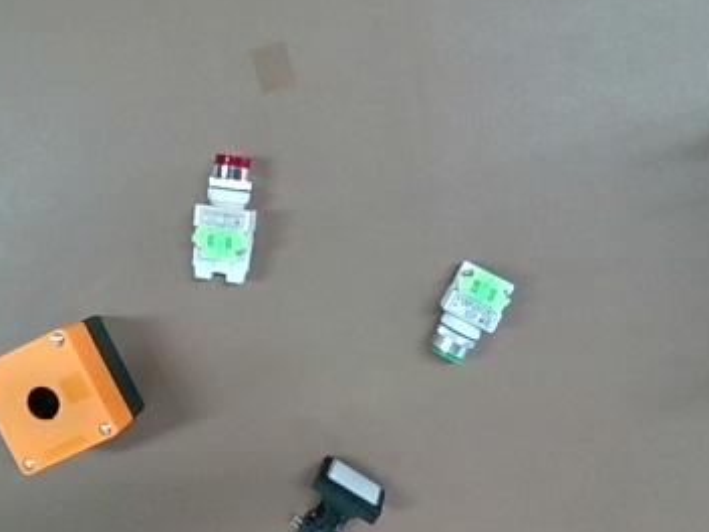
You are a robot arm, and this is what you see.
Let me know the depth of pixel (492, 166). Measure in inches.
About 21.1 in
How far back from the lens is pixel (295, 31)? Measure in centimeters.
About 53.1 cm
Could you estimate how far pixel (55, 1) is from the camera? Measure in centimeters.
About 53.2 cm
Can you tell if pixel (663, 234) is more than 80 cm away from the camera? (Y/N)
N
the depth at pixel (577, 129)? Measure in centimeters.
About 53.3 cm
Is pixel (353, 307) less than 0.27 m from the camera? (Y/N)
N
